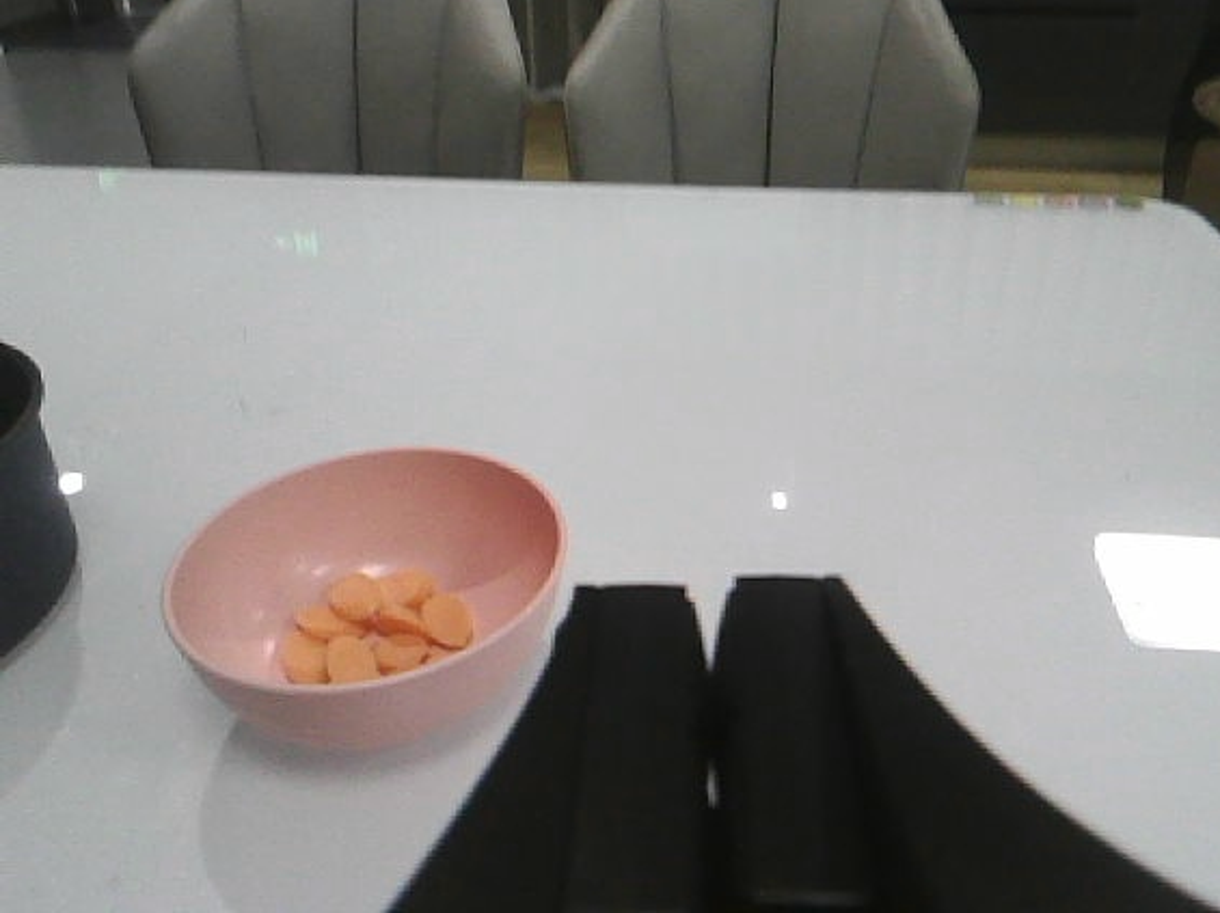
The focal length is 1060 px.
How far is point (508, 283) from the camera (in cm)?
72.5
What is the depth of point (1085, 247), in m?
0.80
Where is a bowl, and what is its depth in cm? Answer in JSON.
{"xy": [458, 514], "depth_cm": 43.1}
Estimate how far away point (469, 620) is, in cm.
41.1
